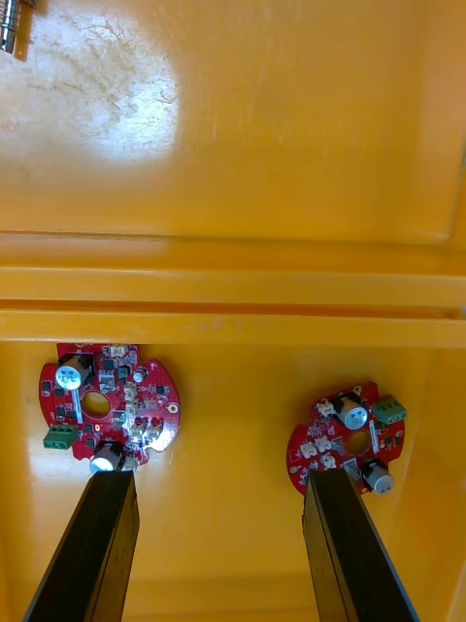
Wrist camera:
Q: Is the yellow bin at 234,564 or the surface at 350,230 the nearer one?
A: the surface at 350,230
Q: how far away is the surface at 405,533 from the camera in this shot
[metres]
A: 0.290 metres
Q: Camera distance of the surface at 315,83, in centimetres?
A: 20.3 centimetres
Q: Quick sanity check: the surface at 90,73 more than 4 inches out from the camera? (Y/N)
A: Y
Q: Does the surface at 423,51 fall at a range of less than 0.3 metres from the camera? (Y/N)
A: Y
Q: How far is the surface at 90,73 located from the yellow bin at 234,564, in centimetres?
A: 35.1 centimetres
